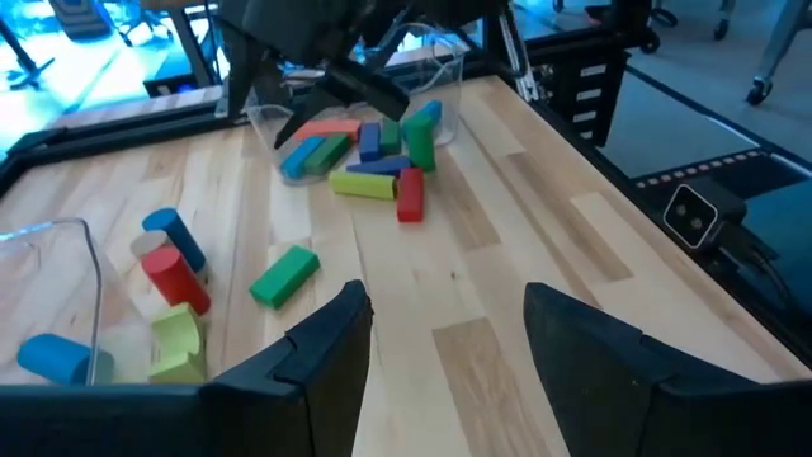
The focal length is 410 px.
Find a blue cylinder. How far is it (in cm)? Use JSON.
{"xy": [165, 220], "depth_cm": 36.4}
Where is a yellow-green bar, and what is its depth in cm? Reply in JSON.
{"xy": [364, 184], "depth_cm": 44.3}
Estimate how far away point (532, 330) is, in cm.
10.0
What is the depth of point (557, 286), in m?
0.339
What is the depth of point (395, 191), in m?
0.444
